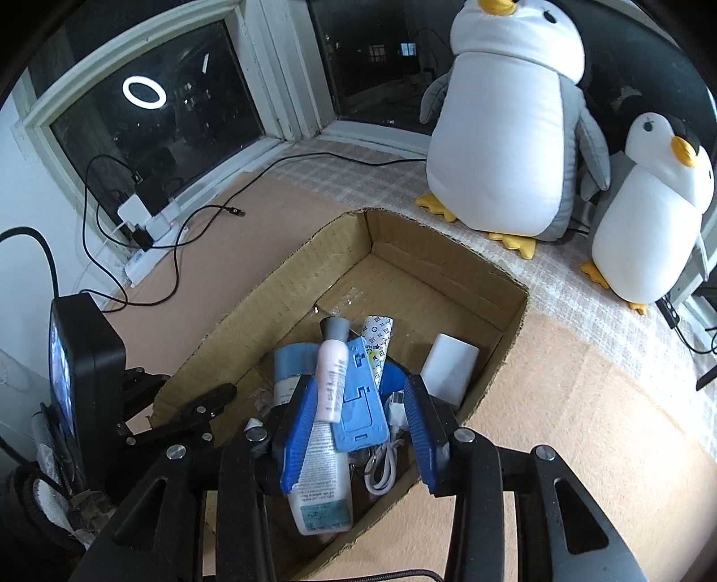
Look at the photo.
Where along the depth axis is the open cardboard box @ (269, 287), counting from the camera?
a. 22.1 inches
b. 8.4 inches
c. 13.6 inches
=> b
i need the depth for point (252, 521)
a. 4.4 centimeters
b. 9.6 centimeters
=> a
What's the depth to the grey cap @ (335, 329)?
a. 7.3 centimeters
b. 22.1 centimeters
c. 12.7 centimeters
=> b
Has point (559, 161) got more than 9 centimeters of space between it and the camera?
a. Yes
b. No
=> a
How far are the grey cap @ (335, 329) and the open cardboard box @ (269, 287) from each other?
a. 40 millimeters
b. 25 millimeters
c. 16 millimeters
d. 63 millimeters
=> d
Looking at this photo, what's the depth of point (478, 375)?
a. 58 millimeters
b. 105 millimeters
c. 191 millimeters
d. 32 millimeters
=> c
